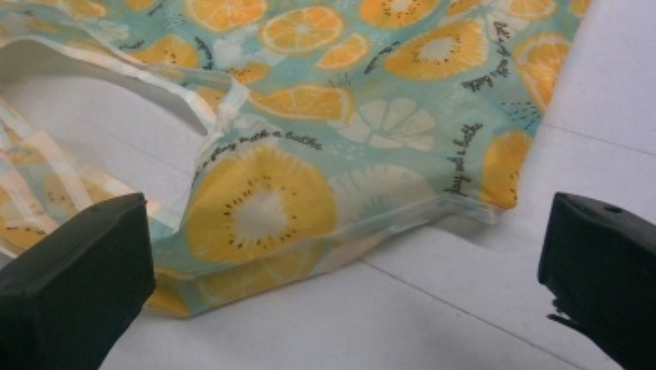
[INFO] camera-to-point at (x=284, y=262) distance: 5.3 inches
[INFO] nearest pick (the point at (x=557, y=85), the point at (x=297, y=116)): the point at (x=297, y=116)
[INFO] range to the point at (x=367, y=163): 5.2 inches
[INFO] distance camera to the point at (x=299, y=22): 9.1 inches
